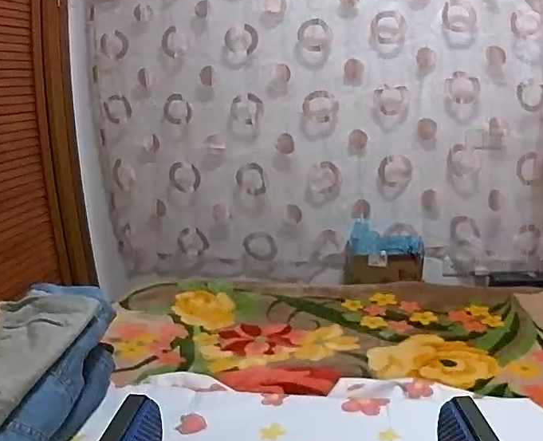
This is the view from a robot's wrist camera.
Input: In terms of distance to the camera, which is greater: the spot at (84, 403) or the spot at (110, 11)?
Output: the spot at (110, 11)
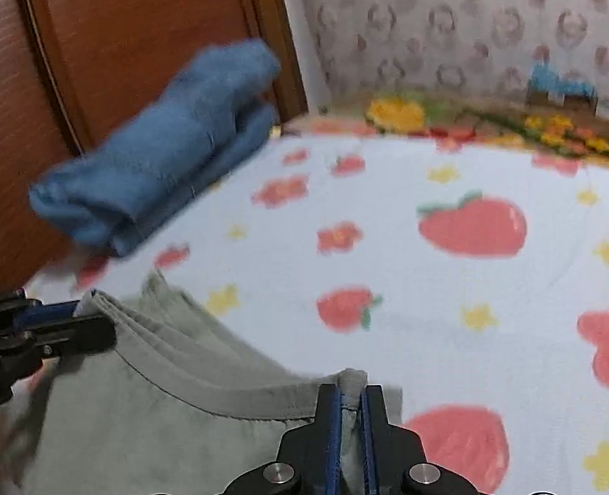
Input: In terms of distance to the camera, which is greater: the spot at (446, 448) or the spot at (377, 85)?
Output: the spot at (377, 85)
